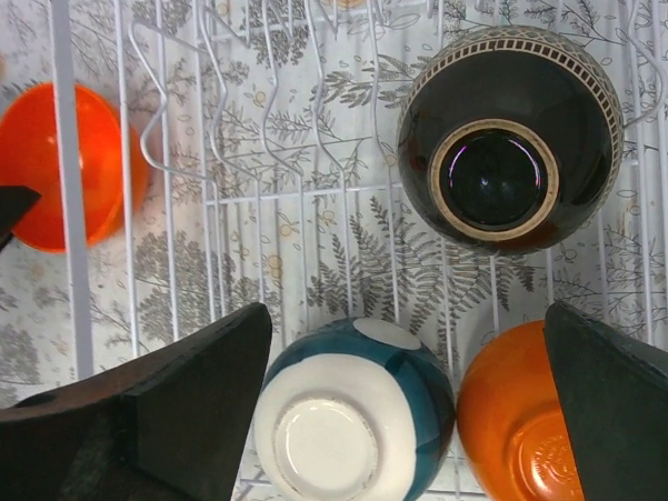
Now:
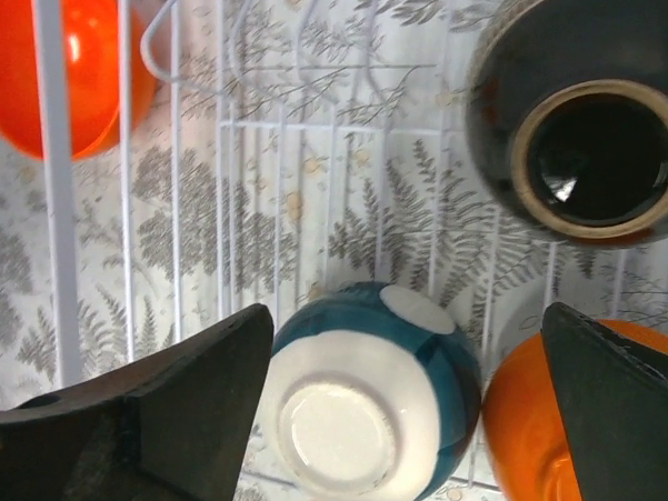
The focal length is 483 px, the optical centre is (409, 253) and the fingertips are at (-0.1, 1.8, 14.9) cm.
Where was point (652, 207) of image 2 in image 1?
[540, 207]
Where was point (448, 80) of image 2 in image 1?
[390, 145]
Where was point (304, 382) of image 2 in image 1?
[293, 401]
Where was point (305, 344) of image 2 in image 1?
[292, 371]
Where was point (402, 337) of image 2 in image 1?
[374, 353]
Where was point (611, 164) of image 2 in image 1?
[504, 180]
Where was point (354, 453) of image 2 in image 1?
[341, 458]
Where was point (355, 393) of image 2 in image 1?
[337, 403]
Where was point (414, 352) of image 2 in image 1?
[384, 364]
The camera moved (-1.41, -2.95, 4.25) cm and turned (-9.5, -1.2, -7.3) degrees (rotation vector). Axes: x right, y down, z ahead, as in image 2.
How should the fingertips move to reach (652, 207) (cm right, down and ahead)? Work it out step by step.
In image 1: (540, 207)
Lens distortion: small
Corrected for the turn = (540, 207) rotated by (9.5, 1.2, 7.3) degrees = (565, 142)
Disparity in x = 565 - 652 = -87 px
Pixels from centre = 565 - 409 = 156 px
Depth = (focal length · move right - pixels from centre · move ahead) / disparity = (483 · (-1.41) - 156 · 4.25) / (-87) = (-681.03 - 663) / (-87) = -1344.03 / (-87) = 15.4 cm
Right of the camera ≈ 7.9 cm
Down from the camera ≈ -1.5 cm
Offset = (right, down, depth) - fingertips = (7.9, -1.5, 15.4) - (-0.1, 1.8, 14.9) = (8.0, -3.3, 0.5) cm
Between the fingers? no
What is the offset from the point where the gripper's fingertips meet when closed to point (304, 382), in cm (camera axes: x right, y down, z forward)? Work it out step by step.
In image 1: (293, 401)
Lens distortion: small
Corrected for the turn = (293, 401) rotated by (9.5, 1.2, 7.3) degrees = (295, 302)
Disparity in y = 302 - 382 = -80 px
Pixels from centre = 302 - 253 = 49 px
Depth = (focal length · move down - pixels from centre · move ahead) / disparity = (483 · (-2.95) - 49 · 4.25) / (-80) = (-1424.85 - 208.25) / (-80) = -1633.1 / (-80) = 20.4 cm
Right of the camera = (x - centre x) · depth / focal length = (304 - 409) · 20.4 / 483 = -4.4 cm
Down from the camera = (y - centre y) · depth / focal length = (382 - 253) · 20.4 / 483 = 5.4 cm
Offset = (right, down, depth) - fingertips = (-4.4, 5.4, 20.4) - (-0.1, 1.8, 14.9) = (-4.3, 3.6, 5.5) cm
Between the fingers? no
